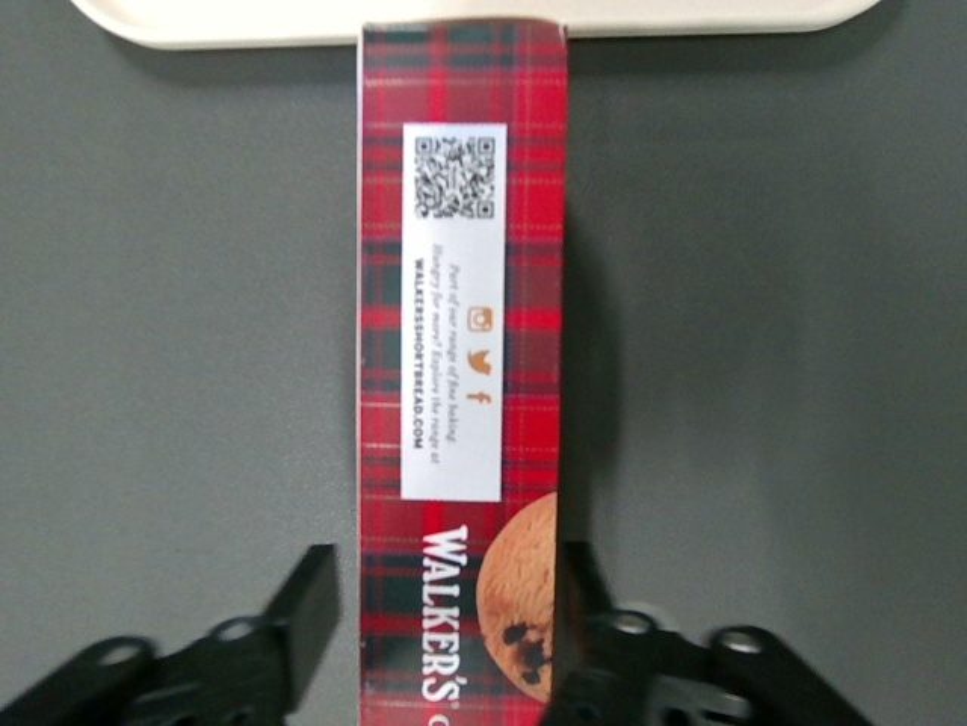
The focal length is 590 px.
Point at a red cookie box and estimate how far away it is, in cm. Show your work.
Position in the image: (461, 348)
Edges: (359, 372), (558, 373)
Apparent span = sqrt((558 - 359)^2 + (373 - 372)^2) = 199 px
Physical span: about 3.8 cm
Distance from the camera = focal length * physical span / apparent span = 590 * 3.8 / 199 = 11.3 cm
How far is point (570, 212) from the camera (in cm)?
19.0
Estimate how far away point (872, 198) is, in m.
0.185
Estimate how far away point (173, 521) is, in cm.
20.2
